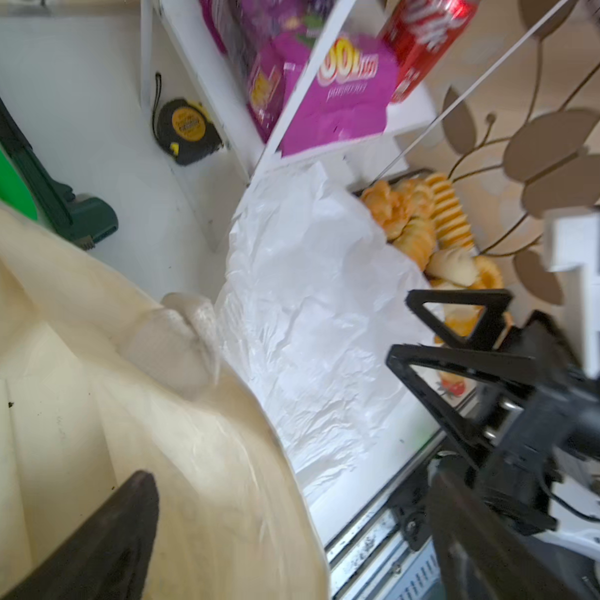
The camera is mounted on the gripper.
After a horizontal flip (left swapped with right), which half of the image would the tape measure be in, left or right?
right
Is the strip of image to the left of the tape measure narrower than the strip to its right?
yes
